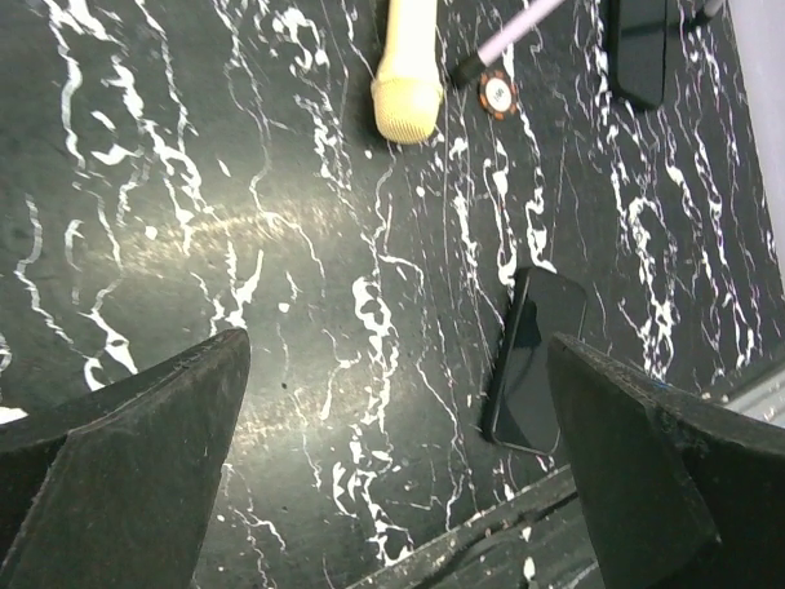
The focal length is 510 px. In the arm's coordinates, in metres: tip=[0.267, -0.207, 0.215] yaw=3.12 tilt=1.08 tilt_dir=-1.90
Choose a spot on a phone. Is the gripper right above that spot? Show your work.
Phone: at (549, 304)
Going straight down, the gripper lands at: (244, 344)
Gap right in the picture ≈ 0.250 m
Gap up in the picture ≈ 0.036 m
Picture right, in the arm's axes = (cos(yaw), sin(yaw)) = (cos(3.12), sin(3.12)) = (-1.000, 0.022)
Picture up, in the arm's axes = (-sin(yaw), cos(yaw)) = (-0.022, -1.000)
Move = gap right × picture right + gap up × picture up = 0.250 × (-1.000, 0.022) + 0.036 × (-0.022, -1.000) = (-0.251, -0.030) m
New position = tip + move = (0.267, -0.207) + (-0.251, -0.030) = (0.016, -0.237) m
Length of the move = √((-0.251)² + (-0.030)²) = 0.253 m
Lined up (within 0.02 m)? 0.253 ≥ 0.02, so no
